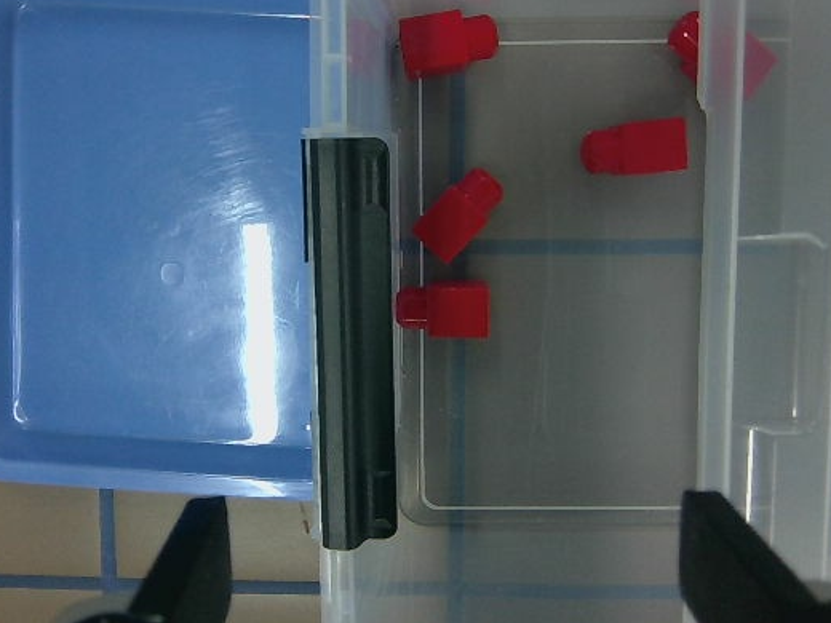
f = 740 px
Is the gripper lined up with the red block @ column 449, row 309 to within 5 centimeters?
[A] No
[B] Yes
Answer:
[B] Yes
